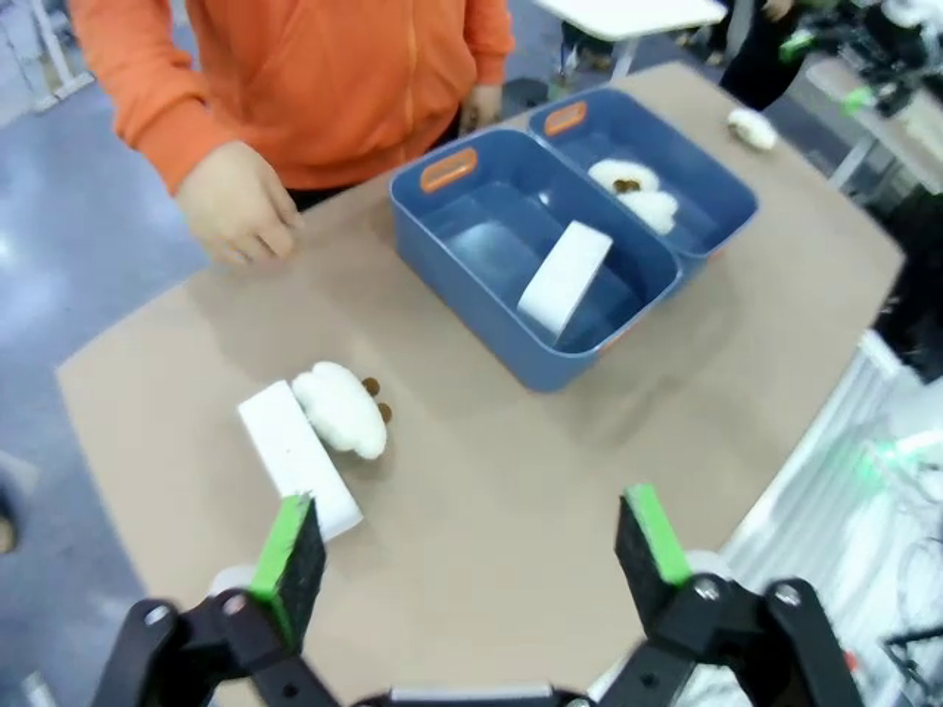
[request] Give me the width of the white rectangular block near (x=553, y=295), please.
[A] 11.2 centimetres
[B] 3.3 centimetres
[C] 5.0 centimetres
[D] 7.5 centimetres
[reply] C
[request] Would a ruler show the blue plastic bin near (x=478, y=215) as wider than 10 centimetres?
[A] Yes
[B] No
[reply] A
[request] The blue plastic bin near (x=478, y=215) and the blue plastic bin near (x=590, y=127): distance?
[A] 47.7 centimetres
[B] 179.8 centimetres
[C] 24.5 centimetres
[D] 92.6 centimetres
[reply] C
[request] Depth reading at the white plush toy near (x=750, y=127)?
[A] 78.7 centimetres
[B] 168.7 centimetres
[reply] A
